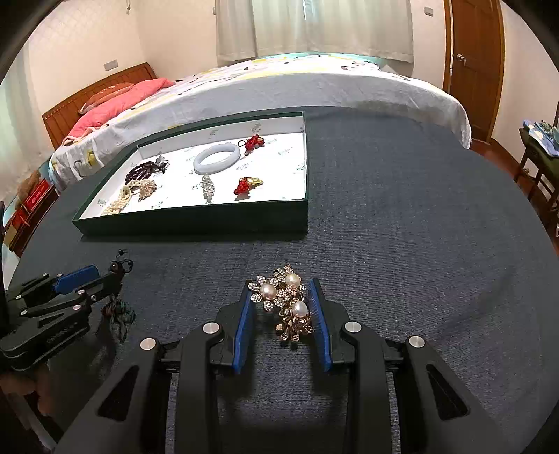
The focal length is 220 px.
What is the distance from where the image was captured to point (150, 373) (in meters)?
0.049

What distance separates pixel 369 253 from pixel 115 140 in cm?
90.8

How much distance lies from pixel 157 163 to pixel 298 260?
291 millimetres

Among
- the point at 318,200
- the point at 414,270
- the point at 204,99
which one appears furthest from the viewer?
the point at 204,99

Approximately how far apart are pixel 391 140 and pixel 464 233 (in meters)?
0.202

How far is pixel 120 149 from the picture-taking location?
591mm

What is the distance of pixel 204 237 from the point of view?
189 millimetres

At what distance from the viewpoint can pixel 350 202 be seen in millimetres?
198

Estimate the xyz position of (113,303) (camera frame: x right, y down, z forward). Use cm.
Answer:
(-14.9, 6.2, 13.9)

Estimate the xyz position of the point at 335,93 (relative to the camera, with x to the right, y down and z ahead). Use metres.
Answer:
(0.126, -0.330, 0.414)

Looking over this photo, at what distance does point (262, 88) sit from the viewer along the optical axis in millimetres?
439

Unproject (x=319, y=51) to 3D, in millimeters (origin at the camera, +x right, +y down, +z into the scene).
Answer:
(296, -1469, 1236)

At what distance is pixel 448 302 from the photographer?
0.388ft

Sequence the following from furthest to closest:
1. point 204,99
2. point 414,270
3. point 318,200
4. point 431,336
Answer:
point 204,99 > point 318,200 > point 414,270 > point 431,336

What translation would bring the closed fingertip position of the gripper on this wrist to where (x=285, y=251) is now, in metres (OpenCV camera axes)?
(0.001, -0.023, 0.040)

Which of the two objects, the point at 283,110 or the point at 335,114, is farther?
the point at 283,110

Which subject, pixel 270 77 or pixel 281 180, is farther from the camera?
pixel 270 77

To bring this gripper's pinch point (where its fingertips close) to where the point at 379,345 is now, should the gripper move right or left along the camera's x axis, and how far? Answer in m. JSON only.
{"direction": "right", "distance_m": 0.035}

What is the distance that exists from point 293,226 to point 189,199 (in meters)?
0.134

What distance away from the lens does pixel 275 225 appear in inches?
6.82

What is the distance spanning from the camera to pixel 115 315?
0.134 m

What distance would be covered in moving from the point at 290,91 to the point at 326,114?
0.408ft

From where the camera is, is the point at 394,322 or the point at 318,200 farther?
the point at 318,200

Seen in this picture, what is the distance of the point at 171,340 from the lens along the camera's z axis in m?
0.127

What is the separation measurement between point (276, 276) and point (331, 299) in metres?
0.042

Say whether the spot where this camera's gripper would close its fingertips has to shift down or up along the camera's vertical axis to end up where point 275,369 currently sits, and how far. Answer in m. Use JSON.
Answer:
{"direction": "down", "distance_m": 0.046}

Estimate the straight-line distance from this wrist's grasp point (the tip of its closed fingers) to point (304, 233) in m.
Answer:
0.065
